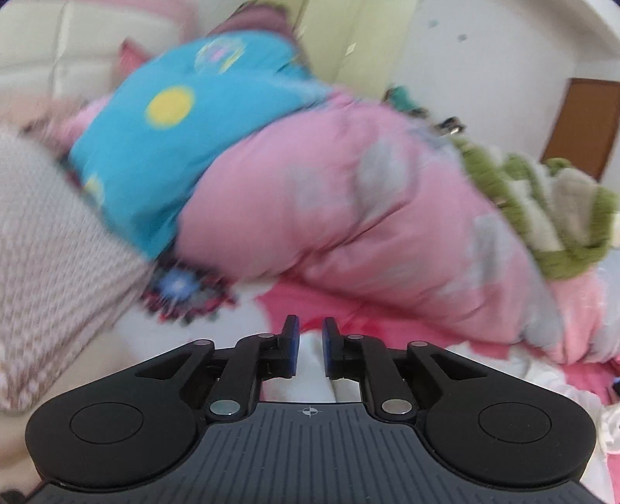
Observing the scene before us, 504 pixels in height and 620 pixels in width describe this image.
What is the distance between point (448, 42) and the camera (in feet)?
5.367

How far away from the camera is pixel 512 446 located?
1.57 inches

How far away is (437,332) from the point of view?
37.4 centimetres

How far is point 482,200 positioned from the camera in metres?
0.355

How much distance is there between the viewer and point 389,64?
1.561 m

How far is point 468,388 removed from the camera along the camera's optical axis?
63 millimetres

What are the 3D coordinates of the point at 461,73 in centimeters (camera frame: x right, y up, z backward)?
(119.5, 144.1, -175.2)

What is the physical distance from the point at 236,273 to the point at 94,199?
0.639ft

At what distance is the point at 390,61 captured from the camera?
154.9 cm

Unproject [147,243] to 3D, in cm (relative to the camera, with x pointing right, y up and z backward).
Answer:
(-17.3, 1.2, -27.3)

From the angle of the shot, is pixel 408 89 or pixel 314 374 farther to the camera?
pixel 408 89

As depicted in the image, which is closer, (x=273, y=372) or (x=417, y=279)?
(x=273, y=372)

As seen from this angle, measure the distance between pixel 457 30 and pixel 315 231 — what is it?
2444mm

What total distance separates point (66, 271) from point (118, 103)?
22.4 centimetres

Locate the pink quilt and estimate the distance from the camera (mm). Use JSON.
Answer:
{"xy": [349, 217], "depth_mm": 328}

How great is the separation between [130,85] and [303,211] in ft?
0.984

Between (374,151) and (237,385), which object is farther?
(374,151)

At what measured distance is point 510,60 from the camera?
1.578 meters

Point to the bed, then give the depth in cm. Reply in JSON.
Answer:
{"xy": [310, 306], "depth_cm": 34.6}
